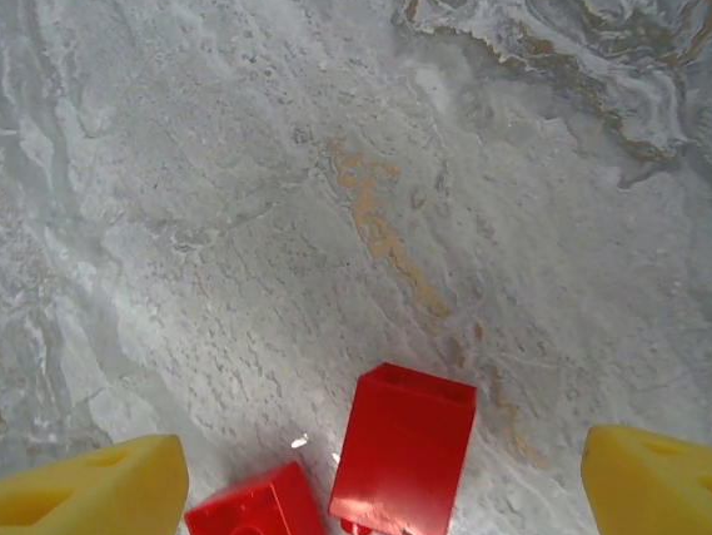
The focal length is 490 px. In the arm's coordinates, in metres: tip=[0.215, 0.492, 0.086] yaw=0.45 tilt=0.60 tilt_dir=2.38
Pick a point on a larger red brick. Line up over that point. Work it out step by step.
Larger red brick: at (402, 459)
Where the gripper would land: (414, 419)
Offset right in the image ≈ -0.003 m
Offset up in the image ≈ -0.009 m
Image right, in the arm's axes = (cos(yaw), sin(yaw)) = (cos(0.45), sin(0.45)) = (0.900, 0.435)
Image up, in the arm's axes = (-sin(yaw), cos(yaw)) = (-0.435, 0.900)
Move = offset right × image right + offset up × image up = -0.003 × (0.900, 0.435) + (-0.009) × (-0.435, 0.900) = (0.001, -0.009) m
New position = tip + move = (0.215, 0.492) + (0.001, -0.009) = (0.216, 0.483) m
Length of the move = √(0.001² + (-0.009)²) = 0.009 m
Lined up before the move (within 0.02 m)? 0.009 < 0.02, so yes
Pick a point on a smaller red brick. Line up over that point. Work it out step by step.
Smaller red brick: at (254, 524)
Where the gripper would land: (414, 419)
Offset right in the image ≈ -0.050 m
Offset up in the image ≈ -0.032 m
Image right, in the arm's axes = (cos(yaw), sin(yaw)) = (cos(0.45), sin(0.45)) = (0.900, 0.435)
Image up, in the arm's axes = (-sin(yaw), cos(yaw)) = (-0.435, 0.900)
Move = offset right × image right + offset up × image up = -0.050 × (0.900, 0.435) + (-0.032) × (-0.435, 0.900) = (-0.031, -0.051) m
New position = tip + move = (0.215, 0.492) + (-0.031, -0.051) = (0.184, 0.441) m
Length of the move = √((-0.031)² + (-0.051)²) = 0.060 m
Lined up before the move (within 0.02 m)? 0.060 ≥ 0.02, so no
